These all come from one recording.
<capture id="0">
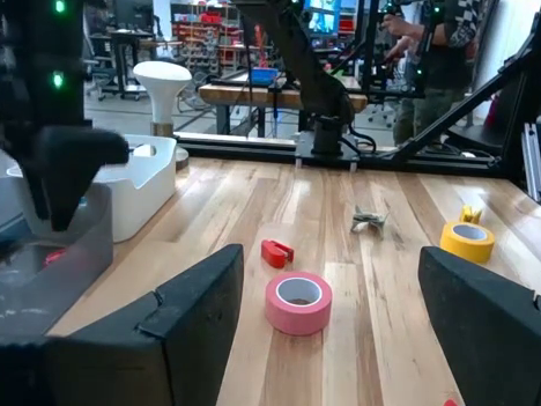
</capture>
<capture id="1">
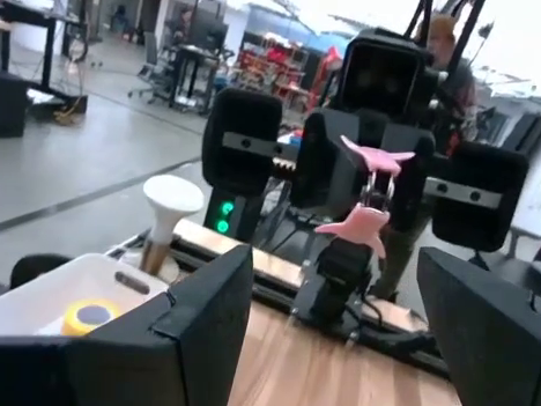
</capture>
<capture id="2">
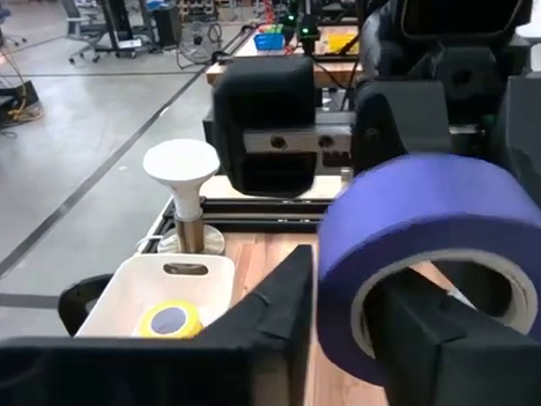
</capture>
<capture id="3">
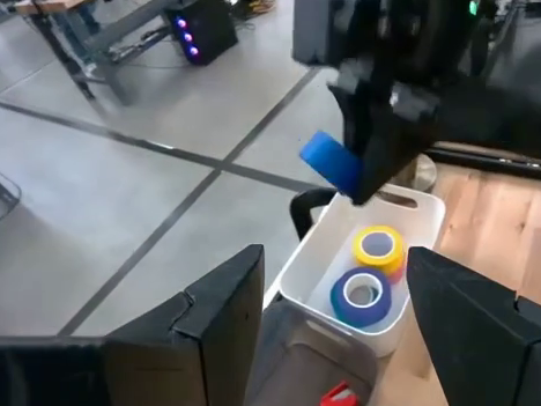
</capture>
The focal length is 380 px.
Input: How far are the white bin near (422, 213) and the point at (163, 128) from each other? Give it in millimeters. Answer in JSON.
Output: {"answer_mm": 2777}
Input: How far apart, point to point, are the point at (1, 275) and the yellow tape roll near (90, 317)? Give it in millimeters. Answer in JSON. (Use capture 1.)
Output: {"answer_mm": 1692}
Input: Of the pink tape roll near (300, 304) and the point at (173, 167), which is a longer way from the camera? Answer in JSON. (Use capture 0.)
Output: {"answer": "point at (173, 167)"}
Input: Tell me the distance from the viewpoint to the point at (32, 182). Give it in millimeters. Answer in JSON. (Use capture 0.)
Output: {"answer_mm": 376}
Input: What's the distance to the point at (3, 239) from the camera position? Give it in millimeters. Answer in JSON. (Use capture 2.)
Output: {"answer_mm": 2286}
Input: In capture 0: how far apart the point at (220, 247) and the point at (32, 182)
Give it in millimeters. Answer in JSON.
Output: {"answer_mm": 199}
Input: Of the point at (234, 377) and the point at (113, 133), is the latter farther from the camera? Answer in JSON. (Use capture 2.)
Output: {"answer": true}
